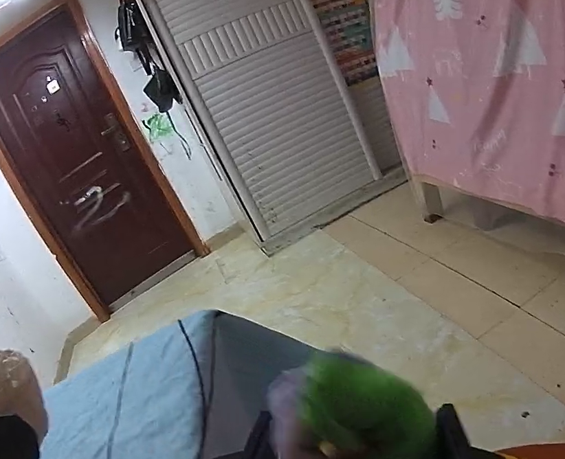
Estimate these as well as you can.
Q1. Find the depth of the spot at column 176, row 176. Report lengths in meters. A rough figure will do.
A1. Roughly 2.67 m

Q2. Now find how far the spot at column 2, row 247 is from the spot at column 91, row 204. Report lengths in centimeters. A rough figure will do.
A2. Roughly 69 cm

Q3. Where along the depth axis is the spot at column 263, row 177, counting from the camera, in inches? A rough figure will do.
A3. Roughly 87 in

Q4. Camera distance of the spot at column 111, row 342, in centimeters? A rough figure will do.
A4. Roughly 235 cm

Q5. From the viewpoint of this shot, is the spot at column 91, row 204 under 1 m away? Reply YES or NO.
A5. NO

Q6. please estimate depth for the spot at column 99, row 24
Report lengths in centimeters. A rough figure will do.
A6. Roughly 225 cm

